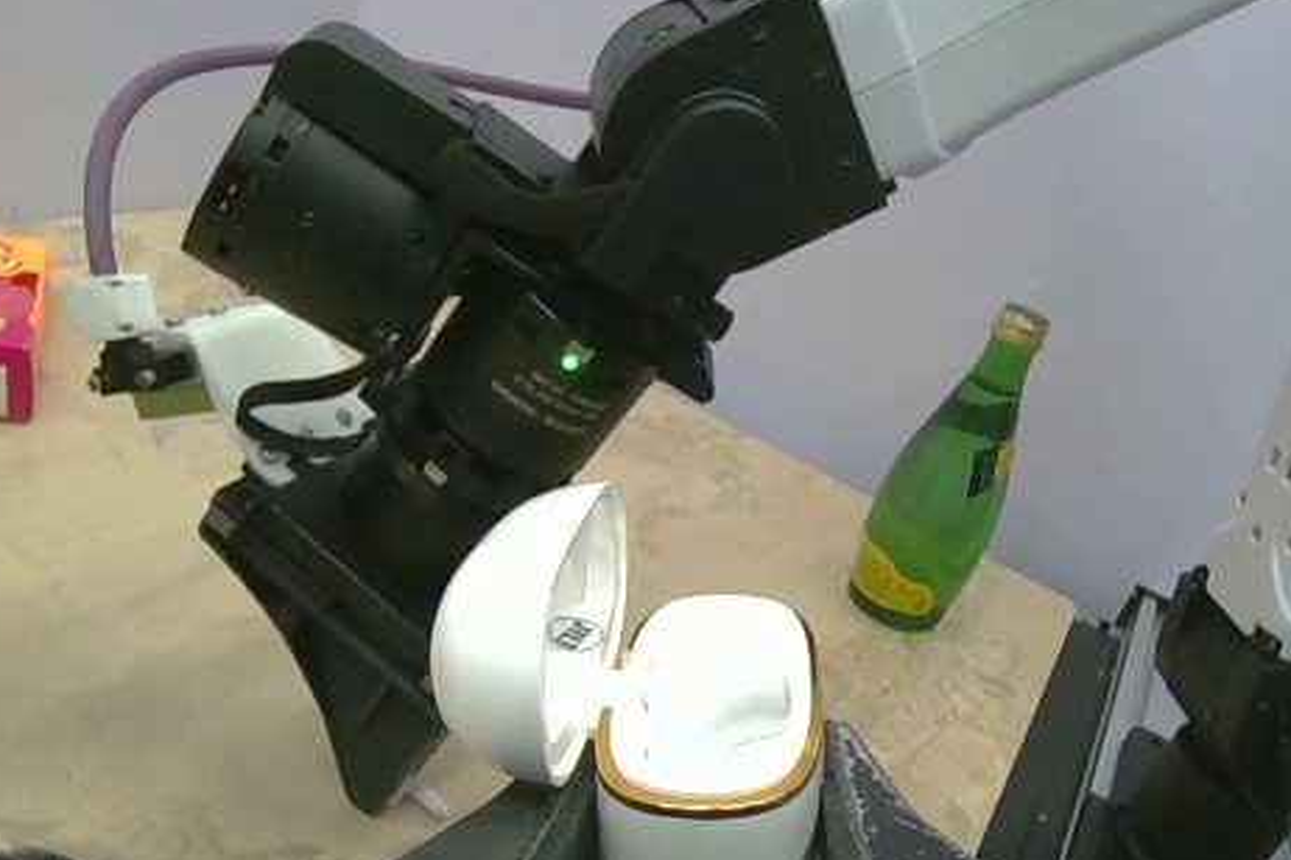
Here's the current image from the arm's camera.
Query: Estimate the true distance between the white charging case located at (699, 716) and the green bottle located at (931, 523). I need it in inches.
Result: 19.4 in
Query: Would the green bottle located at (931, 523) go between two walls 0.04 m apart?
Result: nope
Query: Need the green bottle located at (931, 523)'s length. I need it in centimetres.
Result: 18.5 cm
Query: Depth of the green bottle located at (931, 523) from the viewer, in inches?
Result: 23.2 in
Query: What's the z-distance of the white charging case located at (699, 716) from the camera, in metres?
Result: 0.106 m
